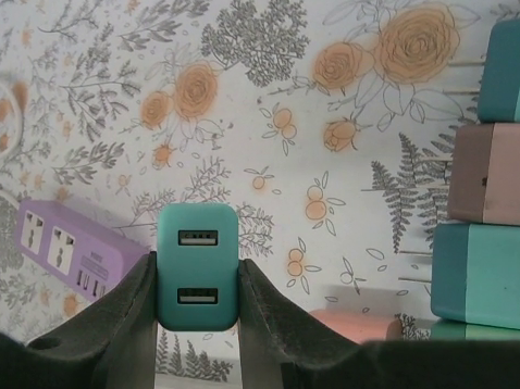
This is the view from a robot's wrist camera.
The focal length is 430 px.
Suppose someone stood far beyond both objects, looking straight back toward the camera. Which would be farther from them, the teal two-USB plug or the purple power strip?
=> the teal two-USB plug
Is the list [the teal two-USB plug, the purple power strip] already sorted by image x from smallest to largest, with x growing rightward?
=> no
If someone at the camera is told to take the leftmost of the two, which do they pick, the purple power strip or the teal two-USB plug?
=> the purple power strip
